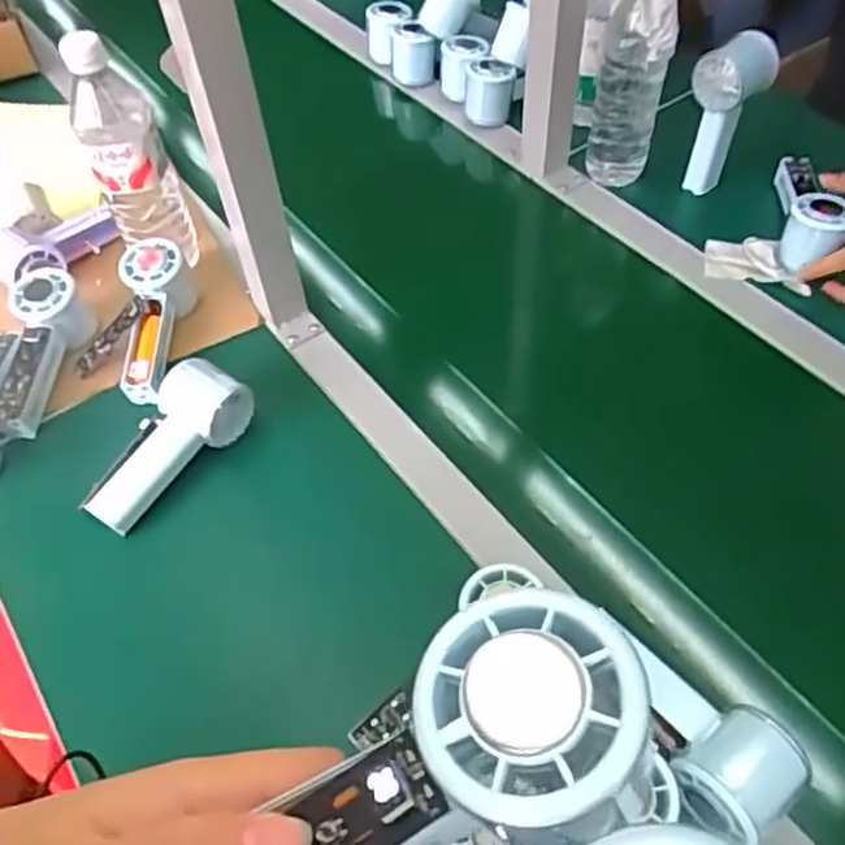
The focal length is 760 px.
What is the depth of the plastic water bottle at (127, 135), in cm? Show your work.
Edges: (81, 30), (192, 268)
Real size ≈ 23.2 cm
Size in pixels = √((192 − 81)² + (268 − 30)²) = 263 px
Distance from the camera = focal length × real size ÷ size in pixels = 760 × 23.2 ÷ 263 = 67.0 cm
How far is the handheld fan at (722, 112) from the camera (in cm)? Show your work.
Edges: (766, 33), (682, 188)
Real size ≈ 17.9 cm
Size in pixels = √((766 − 682)² + (188 − 33)²) = 176 px
Distance from the camera = focal length × real size ÷ size in pixels = 760 × 17.9 ÷ 176 = 77.3 cm
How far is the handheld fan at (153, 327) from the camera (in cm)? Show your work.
Edges: (152, 238), (155, 404)
Real size ≈ 15.1 cm
Size in pixels = √((155 − 152)² + (404 − 238)²) = 166 px
Distance from the camera = focal length × real size ÷ size in pixels = 760 × 15.1 ÷ 166 = 69.1 cm
